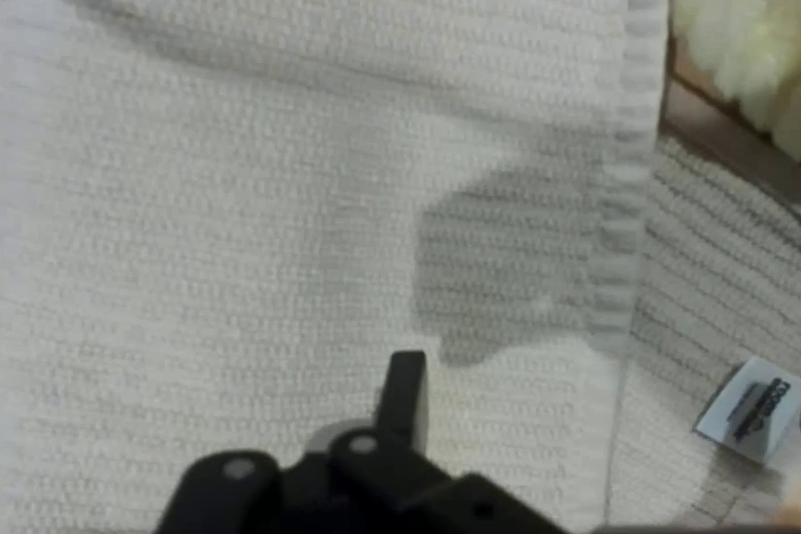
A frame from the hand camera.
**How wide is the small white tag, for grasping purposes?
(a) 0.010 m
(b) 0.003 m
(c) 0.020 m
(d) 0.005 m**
c

